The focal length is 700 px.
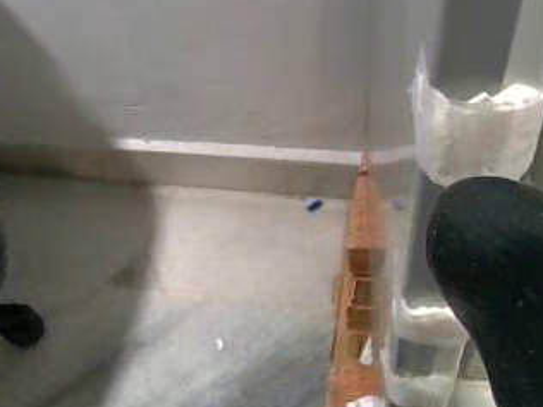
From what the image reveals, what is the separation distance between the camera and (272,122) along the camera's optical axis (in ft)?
2.861

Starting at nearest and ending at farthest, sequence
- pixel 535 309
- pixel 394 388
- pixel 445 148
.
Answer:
pixel 535 309, pixel 445 148, pixel 394 388

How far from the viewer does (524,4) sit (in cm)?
16.6

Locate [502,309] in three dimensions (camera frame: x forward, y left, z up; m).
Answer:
(0.087, -0.027, -0.013)

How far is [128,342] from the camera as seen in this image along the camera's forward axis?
2.849 feet

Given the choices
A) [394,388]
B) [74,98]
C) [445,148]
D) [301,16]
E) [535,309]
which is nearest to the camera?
[535,309]

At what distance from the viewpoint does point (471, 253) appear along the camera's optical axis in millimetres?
91

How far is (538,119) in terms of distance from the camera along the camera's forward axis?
202mm

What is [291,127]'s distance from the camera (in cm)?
87.7

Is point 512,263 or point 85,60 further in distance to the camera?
point 85,60

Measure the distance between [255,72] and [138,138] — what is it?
0.211 m

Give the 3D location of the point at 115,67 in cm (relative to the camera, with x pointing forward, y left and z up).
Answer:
(82.6, 19.1, 16.6)

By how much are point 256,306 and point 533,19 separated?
0.741 m

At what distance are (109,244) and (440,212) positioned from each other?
88.9 centimetres

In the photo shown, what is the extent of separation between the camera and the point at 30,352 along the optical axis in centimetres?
86.7

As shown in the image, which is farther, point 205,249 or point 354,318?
point 205,249

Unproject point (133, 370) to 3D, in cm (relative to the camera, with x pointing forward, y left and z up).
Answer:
(84.9, 17.2, -20.5)

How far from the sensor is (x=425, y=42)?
7.47 inches

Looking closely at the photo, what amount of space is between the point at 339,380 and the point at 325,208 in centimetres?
35.6

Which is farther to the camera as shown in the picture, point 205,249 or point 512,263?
point 205,249

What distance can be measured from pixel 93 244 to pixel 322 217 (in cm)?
31.7

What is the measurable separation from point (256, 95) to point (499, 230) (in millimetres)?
763

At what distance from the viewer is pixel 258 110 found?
33.78 inches
